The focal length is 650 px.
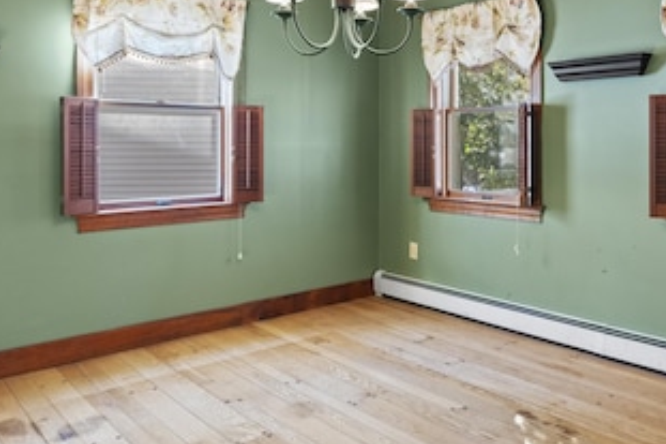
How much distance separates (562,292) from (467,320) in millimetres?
819

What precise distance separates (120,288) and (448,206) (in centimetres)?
222

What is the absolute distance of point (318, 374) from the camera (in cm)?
371

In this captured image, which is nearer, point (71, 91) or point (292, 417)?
point (292, 417)

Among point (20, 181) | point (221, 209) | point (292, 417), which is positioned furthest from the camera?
point (221, 209)

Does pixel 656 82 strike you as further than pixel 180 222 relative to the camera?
No

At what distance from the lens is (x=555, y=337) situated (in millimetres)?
4022

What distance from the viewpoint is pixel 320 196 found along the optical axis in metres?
5.00

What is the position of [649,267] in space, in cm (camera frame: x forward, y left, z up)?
(348, -180, -26)

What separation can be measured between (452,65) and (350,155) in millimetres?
1098

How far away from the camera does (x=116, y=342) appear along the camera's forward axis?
13.9 feet

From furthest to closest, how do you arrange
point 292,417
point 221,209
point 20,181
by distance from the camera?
point 221,209
point 20,181
point 292,417

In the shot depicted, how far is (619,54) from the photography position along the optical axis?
345 centimetres

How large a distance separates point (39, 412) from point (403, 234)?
8.84ft

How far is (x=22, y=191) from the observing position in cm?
386

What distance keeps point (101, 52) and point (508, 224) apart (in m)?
2.76

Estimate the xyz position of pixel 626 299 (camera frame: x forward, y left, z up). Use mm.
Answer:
(3616, -1711, -449)

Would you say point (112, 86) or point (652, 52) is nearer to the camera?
point (652, 52)

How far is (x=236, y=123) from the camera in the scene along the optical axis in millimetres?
4493

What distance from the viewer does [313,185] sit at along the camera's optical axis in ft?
16.3

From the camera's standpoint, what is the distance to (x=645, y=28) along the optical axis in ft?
11.1

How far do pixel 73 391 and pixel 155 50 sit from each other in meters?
1.99

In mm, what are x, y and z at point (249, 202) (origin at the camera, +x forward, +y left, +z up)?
(4622, 550, 151)
